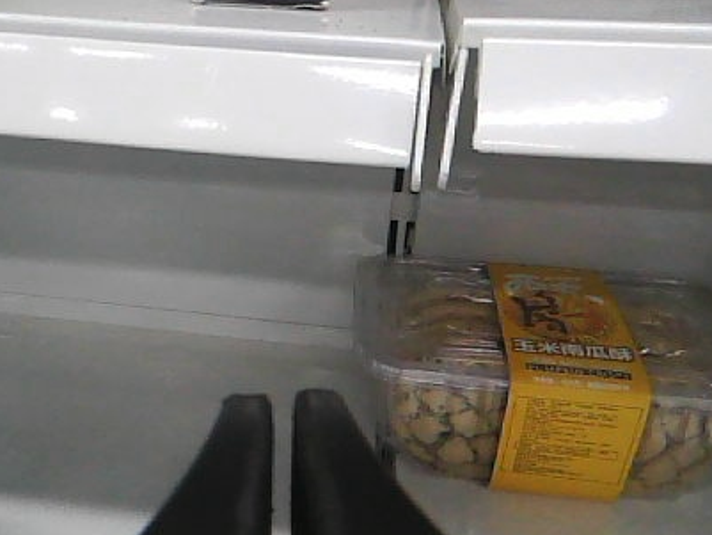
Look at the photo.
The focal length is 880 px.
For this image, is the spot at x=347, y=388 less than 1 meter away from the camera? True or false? true
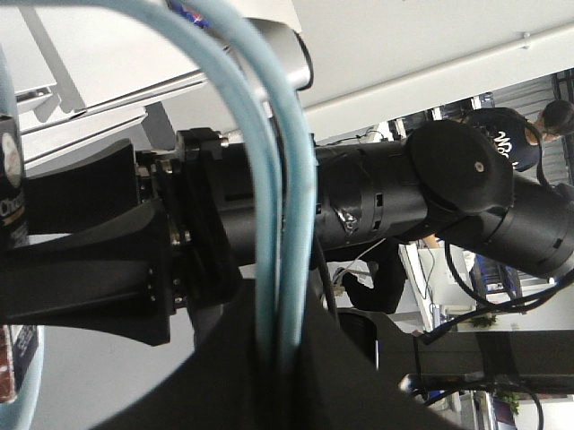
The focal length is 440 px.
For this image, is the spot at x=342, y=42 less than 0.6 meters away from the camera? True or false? false
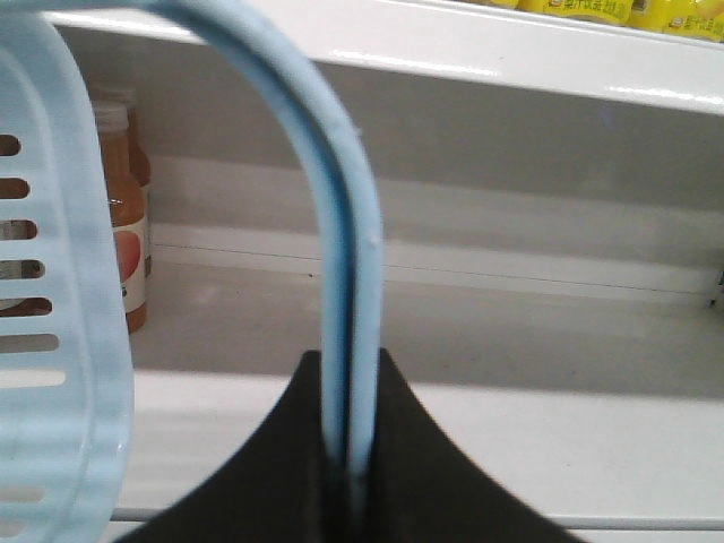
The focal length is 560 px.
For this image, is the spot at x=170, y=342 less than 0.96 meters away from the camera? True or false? true
